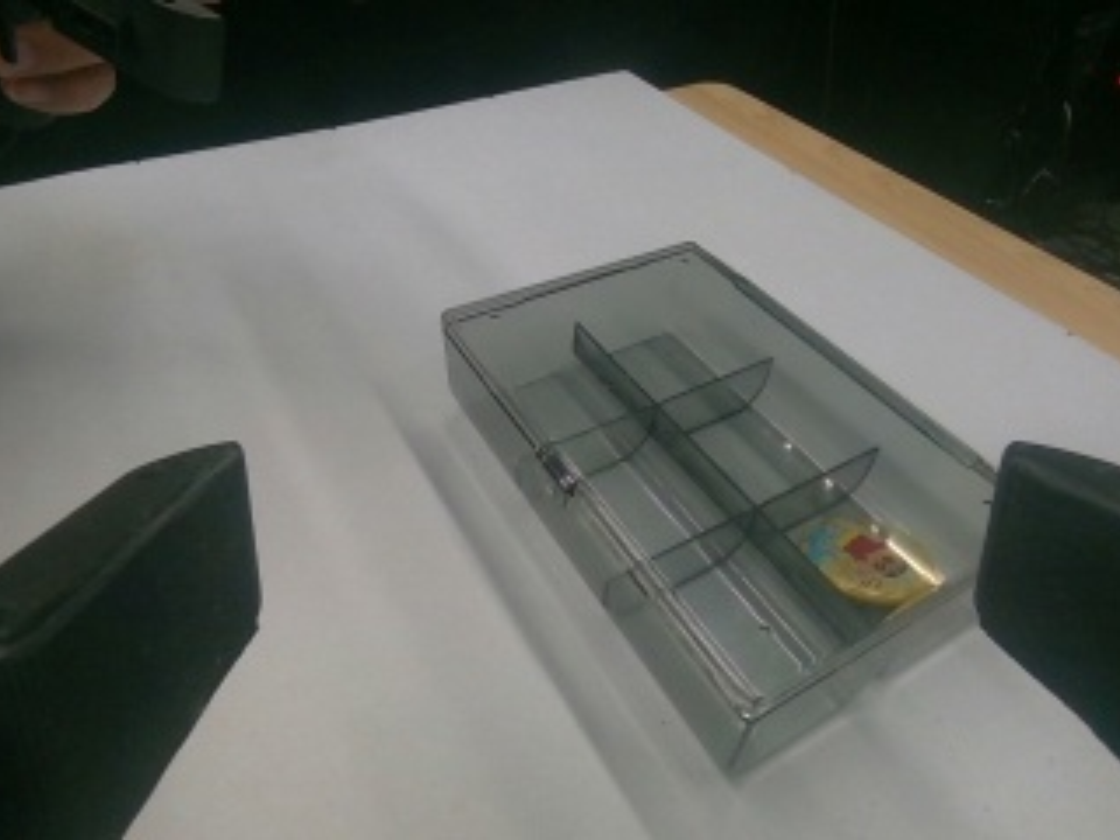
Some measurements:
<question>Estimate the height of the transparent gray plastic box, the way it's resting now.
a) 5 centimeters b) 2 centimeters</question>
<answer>a)</answer>
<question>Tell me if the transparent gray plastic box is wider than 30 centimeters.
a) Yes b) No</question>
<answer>b)</answer>
